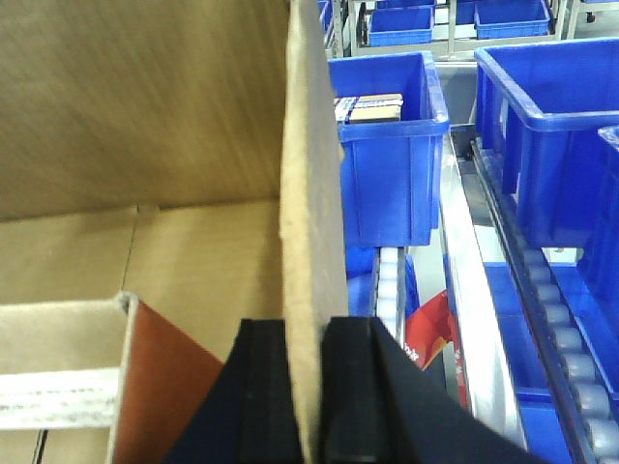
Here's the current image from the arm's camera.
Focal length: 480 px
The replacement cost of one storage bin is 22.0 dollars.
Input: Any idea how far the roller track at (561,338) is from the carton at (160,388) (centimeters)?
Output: 43.2
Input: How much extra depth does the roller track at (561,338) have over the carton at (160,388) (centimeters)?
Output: 30.0
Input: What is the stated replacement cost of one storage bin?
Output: The stated replacement cost of one storage bin is 22.0 dollars.
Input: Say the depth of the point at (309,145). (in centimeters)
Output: 11.2
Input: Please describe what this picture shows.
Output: The picture shows a close view of an open cardboard box with dark gripper parts at the bottom edge, and blue plastic bins and metal roller tracks in the background.
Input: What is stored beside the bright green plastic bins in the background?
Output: The plastic bins are blue, not green.
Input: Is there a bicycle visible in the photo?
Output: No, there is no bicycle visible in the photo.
